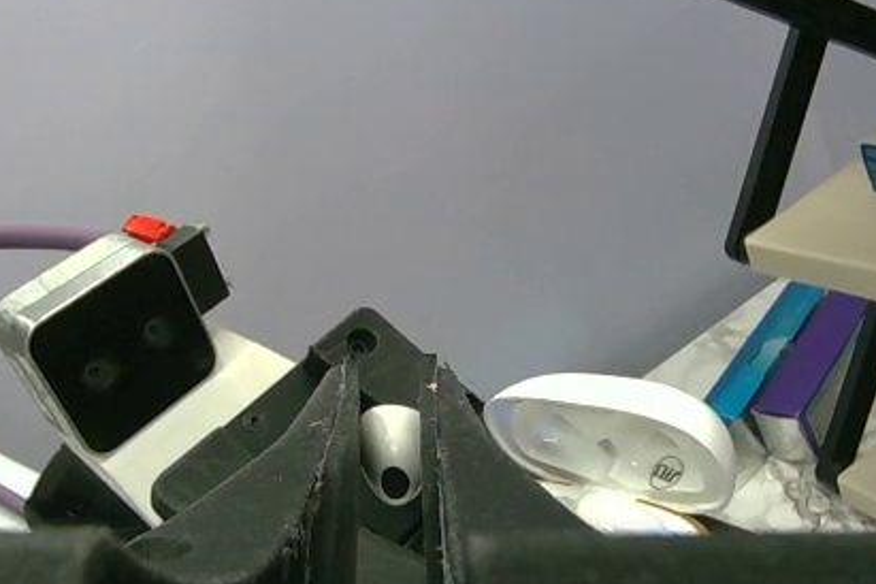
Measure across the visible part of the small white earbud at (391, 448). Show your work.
True size ~ 2.3 cm
Edge pixels: (391, 406), (391, 504)
Apparent size = 504 - 406 = 98 px
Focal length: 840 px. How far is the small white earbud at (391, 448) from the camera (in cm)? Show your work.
Depth = focal length * true size / apparent size = 840 * 2.3 / 98 = 19.7 cm
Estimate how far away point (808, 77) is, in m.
0.526
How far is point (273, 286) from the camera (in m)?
0.744
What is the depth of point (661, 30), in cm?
81.0
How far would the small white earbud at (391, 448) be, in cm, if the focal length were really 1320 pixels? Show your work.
Depth = focal length * true size / apparent size = 1320 * 2.3 / 98 = 31.0 cm
